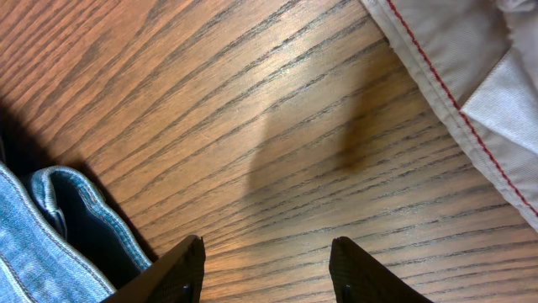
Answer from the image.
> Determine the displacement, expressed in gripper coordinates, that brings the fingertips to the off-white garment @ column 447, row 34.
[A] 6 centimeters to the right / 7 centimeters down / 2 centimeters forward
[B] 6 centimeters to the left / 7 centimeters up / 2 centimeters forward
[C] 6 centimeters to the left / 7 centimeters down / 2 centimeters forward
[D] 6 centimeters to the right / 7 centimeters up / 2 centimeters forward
D
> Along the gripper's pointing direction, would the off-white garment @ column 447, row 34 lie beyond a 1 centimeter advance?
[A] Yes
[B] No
A
